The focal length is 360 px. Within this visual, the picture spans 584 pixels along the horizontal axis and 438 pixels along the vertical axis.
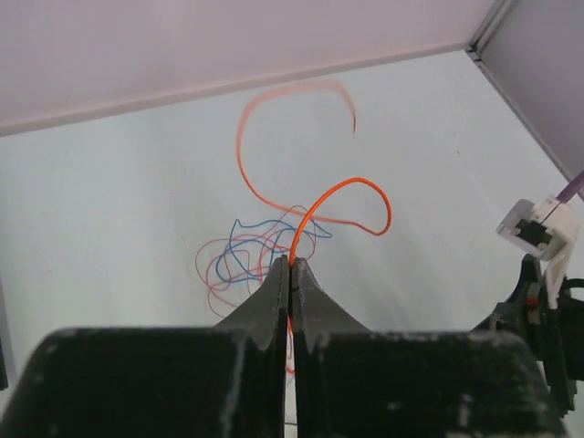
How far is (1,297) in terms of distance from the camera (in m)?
0.444

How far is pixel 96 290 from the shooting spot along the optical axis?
1.519 feet

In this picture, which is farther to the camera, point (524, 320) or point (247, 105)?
point (247, 105)

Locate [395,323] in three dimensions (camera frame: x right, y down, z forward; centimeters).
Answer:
(13.9, 14.0, 49.2)

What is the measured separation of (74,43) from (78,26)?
0.089 ft

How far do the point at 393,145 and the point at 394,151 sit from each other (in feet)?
0.039

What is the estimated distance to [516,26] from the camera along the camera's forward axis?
725mm

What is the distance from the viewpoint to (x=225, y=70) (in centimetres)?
62.6

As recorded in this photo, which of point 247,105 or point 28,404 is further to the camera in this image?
point 247,105

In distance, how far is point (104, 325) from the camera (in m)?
0.446

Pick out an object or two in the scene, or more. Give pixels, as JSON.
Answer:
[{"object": "orange cable", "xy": [358, 179]}]

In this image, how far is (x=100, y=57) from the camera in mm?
523

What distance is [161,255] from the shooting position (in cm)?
49.3

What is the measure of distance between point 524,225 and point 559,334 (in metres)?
0.080

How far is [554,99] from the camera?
695 millimetres

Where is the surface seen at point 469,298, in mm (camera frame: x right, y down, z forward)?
(256, 113, 520)

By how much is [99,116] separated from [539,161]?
30.91 inches

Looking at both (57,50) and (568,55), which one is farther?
(568,55)
